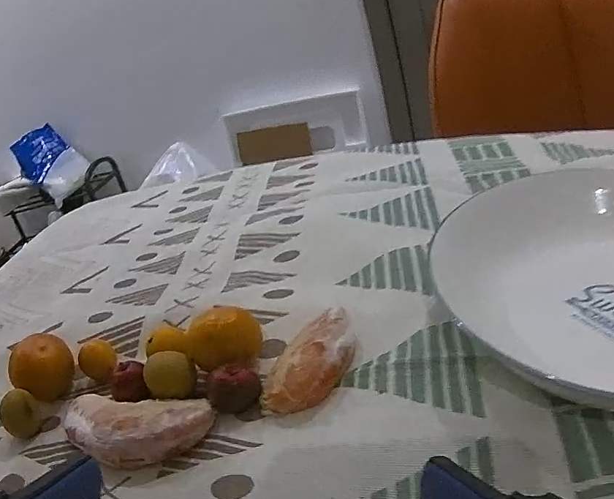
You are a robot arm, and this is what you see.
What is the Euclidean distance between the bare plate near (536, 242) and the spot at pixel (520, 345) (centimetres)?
Approx. 8.6 centimetres
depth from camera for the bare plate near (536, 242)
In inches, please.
Approx. 12.0 inches
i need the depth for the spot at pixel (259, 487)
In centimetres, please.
Approx. 20.9 centimetres
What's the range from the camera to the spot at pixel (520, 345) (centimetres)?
Approx. 24.4 centimetres
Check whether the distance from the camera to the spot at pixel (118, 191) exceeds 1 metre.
Yes
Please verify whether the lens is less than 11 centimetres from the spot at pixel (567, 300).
No
